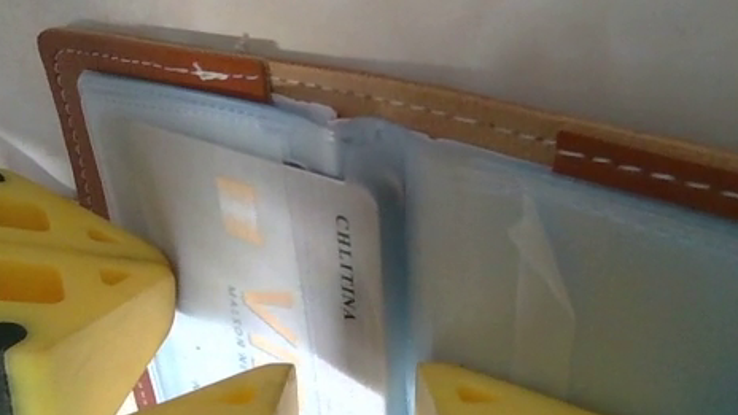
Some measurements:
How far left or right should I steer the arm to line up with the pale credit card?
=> Left by 1.3 centimetres
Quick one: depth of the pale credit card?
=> 9.8 centimetres
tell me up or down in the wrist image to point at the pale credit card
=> Up
